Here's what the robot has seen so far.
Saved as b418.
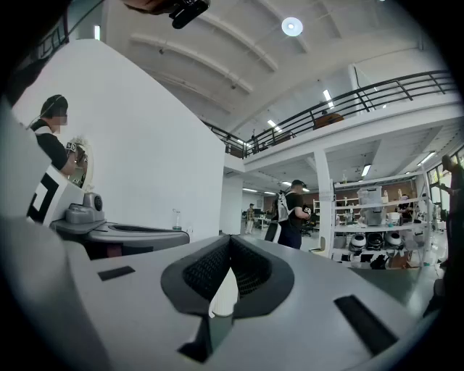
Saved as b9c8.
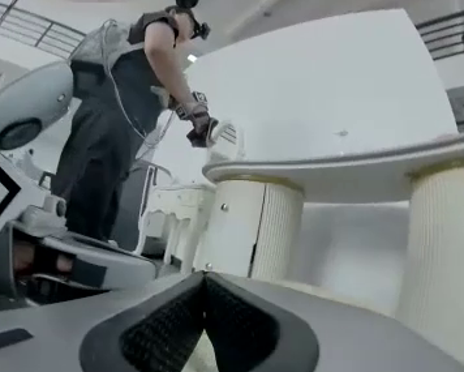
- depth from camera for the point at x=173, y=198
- 4.4 ft.
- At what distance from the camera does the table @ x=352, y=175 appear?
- 1.8 ft.
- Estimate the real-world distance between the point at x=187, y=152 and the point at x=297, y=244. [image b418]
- 6.3 ft.
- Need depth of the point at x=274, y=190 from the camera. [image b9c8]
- 2.3 ft.
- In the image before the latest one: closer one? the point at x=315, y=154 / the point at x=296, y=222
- The point at x=296, y=222.
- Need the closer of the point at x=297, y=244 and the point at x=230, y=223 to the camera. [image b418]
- The point at x=297, y=244.
